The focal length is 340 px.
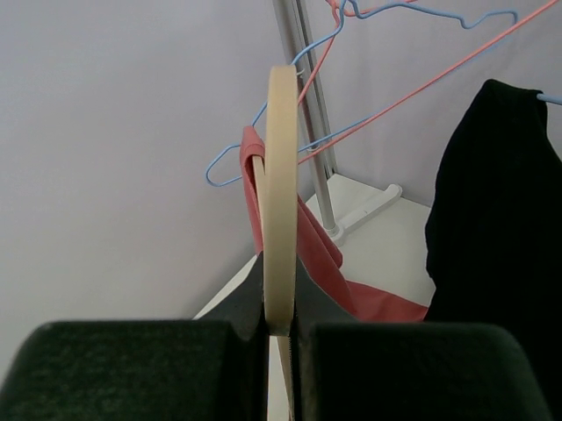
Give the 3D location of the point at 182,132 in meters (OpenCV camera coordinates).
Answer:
(-0.162, -0.128, 0.543)

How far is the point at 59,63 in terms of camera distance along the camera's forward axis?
390 millimetres

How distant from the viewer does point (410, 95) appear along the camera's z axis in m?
0.584

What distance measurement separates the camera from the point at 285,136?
81mm

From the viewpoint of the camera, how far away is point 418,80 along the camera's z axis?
21.98 inches

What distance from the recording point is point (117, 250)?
1.751ft

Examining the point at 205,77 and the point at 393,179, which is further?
the point at 393,179

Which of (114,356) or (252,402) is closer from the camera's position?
(114,356)

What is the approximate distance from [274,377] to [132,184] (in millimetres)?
492

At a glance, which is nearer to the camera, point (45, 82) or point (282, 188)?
point (282, 188)

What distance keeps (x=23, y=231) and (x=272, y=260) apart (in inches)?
18.64

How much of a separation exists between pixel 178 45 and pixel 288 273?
50.1 centimetres

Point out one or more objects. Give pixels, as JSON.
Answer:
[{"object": "t-shirt", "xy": [313, 256]}, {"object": "hanger", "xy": [281, 174]}]

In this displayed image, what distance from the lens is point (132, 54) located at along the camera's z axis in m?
0.444

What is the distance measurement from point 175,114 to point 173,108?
0.033 ft

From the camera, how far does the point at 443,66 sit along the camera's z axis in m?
0.514

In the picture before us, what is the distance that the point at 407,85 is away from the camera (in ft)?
1.902

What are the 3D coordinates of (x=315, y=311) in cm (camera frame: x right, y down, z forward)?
(0.7, 2.3, 8.1)
